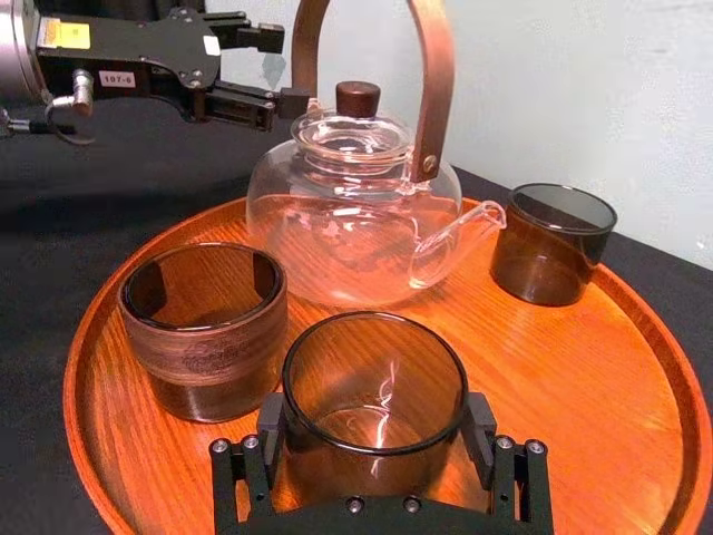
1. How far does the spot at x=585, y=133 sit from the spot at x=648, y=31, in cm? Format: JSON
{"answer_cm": 8.5}
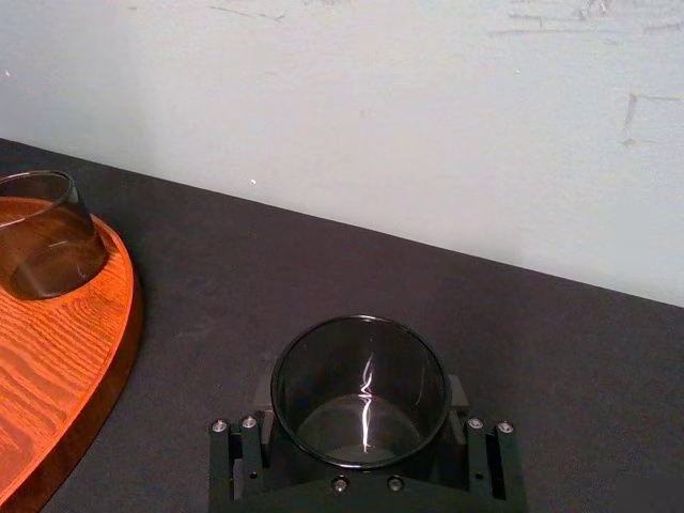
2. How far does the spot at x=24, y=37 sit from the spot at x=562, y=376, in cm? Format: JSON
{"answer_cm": 51.3}
